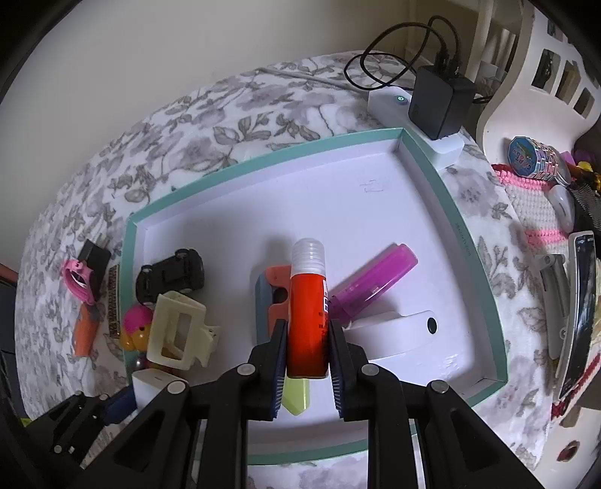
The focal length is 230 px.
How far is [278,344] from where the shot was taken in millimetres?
96

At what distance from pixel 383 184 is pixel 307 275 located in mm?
127

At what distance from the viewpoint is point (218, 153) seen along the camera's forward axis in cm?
22.8

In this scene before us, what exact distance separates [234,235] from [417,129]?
0.662ft

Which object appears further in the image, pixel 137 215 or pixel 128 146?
pixel 128 146

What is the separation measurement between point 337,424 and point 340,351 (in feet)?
0.31

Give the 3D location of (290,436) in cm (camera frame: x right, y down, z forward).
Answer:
(-1.0, 13.0, 14.0)

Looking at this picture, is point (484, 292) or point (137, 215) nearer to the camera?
point (484, 292)

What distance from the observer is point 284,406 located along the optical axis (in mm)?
137

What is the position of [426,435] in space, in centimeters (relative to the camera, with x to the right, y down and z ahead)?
(3.9, 5.4, 5.1)

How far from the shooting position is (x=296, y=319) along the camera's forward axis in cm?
10.9

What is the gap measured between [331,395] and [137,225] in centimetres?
24.9

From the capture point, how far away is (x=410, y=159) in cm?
18.3

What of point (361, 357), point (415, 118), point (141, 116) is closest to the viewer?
point (361, 357)

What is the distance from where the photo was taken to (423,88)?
0.13m

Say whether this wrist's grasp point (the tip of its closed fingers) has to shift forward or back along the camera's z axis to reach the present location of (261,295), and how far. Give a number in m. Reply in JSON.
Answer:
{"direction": "forward", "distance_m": 0.026}

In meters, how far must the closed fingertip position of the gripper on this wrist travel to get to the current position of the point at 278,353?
0.04

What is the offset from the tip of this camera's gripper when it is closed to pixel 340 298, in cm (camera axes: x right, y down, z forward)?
(2.4, -1.3, 2.8)

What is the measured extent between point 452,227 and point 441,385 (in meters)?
0.14

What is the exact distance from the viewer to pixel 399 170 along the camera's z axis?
0.19 meters

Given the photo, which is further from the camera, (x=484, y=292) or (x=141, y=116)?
(x=141, y=116)

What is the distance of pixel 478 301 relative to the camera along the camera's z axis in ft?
0.45

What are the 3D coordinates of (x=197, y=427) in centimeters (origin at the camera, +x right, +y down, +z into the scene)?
(-3.7, 5.6, 5.9)

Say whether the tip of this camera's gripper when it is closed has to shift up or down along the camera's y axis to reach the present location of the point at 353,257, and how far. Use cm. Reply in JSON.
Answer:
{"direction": "up", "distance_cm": 4.3}

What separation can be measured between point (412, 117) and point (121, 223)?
1.186 ft

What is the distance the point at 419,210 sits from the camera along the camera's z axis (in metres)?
0.18

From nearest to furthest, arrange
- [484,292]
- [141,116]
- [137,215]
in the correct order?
[484,292] → [137,215] → [141,116]
